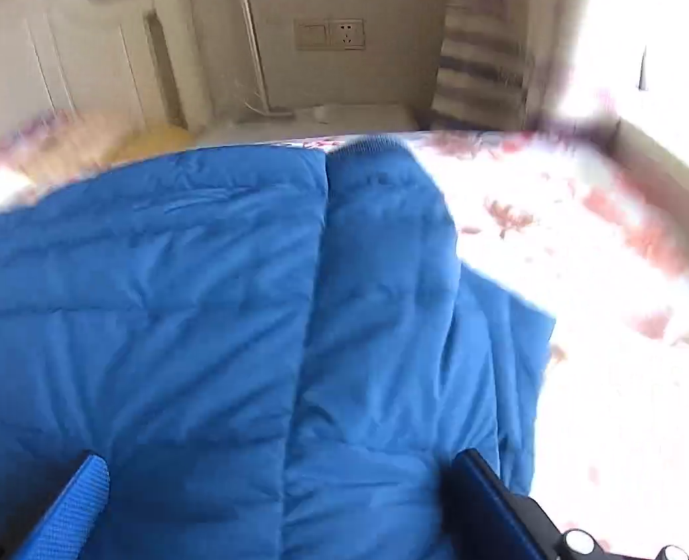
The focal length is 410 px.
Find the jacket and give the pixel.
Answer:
(123, 319)

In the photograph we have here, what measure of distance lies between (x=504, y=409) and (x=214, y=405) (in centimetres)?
8.8

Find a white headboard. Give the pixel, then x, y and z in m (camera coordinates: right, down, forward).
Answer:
[30, 60], at (-0.896, -0.734, 0.850)

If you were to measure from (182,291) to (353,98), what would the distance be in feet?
3.294

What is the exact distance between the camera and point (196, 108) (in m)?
0.992

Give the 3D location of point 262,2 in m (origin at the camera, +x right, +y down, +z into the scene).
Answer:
(-0.166, -0.708, 0.848)

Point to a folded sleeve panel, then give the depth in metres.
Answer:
(381, 279), 0.131 metres

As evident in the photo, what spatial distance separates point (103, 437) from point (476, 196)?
28.1 centimetres

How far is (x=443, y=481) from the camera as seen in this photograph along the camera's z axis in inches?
3.88

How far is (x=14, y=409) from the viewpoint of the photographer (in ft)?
0.316

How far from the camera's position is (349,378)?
4.13 inches

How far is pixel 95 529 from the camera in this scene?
0.251ft

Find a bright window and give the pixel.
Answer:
(680,27)

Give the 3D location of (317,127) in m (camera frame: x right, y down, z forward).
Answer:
(-0.049, -0.338, 0.868)

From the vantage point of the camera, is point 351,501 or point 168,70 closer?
point 351,501

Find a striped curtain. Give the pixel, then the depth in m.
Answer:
(481, 67), 0.654 m

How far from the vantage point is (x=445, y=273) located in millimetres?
134

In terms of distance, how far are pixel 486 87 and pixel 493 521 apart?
753mm

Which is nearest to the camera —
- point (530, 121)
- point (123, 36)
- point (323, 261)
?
point (323, 261)

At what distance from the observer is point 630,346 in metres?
0.179

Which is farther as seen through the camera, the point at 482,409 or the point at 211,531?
the point at 482,409

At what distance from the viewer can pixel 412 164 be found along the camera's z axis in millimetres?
206
